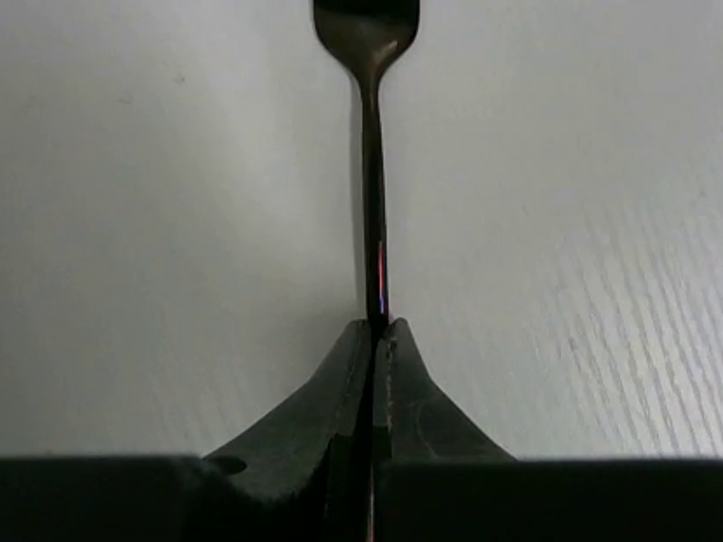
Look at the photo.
The distance between the camera and the spot at (392, 304) comes out to 15 cm.
The spot at (145, 314) appears at a camera distance of 15 cm.
The camera is separated from the spot at (392, 335) by 14 cm.
Of the spot at (601, 271) and the spot at (380, 420), the camera is closer to the spot at (380, 420).
